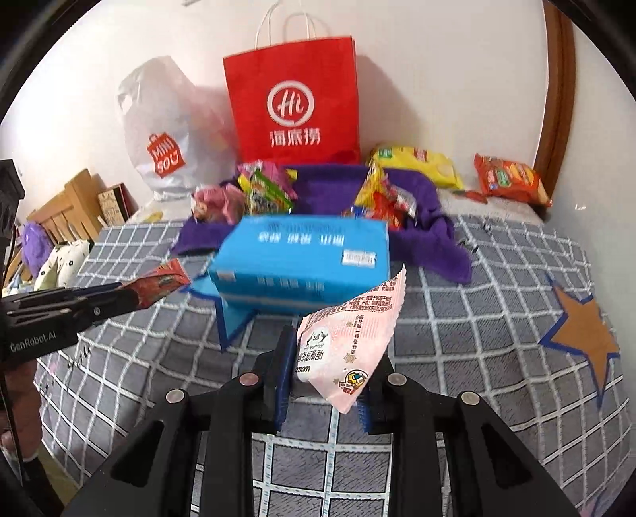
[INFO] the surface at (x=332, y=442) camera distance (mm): 137
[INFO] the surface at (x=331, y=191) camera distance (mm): 392
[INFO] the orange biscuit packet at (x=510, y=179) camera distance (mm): 370
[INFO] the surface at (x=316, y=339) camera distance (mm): 92
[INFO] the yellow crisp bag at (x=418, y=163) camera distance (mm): 399
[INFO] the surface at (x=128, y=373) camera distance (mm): 170
